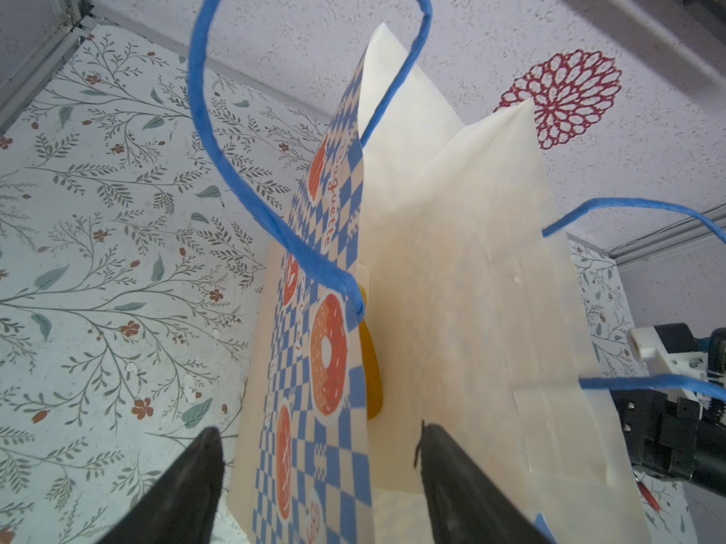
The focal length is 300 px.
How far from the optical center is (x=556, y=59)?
0.483 metres

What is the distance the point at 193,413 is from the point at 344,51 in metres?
0.515

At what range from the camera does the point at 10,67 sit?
0.343 metres

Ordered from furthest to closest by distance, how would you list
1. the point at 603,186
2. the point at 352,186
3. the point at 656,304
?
the point at 656,304
the point at 603,186
the point at 352,186

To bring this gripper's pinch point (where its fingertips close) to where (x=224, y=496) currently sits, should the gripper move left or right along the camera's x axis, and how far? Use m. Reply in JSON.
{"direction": "left", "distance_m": 0.122}

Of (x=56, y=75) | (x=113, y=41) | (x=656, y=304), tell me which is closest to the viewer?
(x=56, y=75)

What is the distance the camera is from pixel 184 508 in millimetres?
64

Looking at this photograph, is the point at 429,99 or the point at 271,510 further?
the point at 429,99

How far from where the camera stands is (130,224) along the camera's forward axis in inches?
12.64

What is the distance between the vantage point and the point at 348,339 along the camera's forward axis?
0.336ft

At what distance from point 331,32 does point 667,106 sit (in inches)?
20.90

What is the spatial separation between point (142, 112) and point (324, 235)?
403 mm

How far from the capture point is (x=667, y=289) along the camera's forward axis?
30.23 inches

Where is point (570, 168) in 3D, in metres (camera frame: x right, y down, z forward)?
(0.399, -0.190, 0.650)

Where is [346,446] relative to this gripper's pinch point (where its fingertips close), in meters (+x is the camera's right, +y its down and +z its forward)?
(0.007, 0.000, 0.001)

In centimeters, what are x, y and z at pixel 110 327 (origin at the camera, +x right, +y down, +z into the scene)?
(-25.7, 5.3, 28.0)

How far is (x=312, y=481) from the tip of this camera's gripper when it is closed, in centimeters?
3.3

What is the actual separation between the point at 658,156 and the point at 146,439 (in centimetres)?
87.4

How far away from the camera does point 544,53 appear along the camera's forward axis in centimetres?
47.6

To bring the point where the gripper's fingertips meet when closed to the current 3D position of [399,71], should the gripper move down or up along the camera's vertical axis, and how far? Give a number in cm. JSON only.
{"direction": "up", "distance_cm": 15.8}

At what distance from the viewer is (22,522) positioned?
0.210 metres

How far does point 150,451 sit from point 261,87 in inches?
20.04

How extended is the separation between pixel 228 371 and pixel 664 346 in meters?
0.465

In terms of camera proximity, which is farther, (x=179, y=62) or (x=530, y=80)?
(x=530, y=80)

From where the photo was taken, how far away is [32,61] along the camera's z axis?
1.182 ft

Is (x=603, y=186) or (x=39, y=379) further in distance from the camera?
(x=603, y=186)

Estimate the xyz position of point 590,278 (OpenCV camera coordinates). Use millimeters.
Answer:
(489, 13, 733)
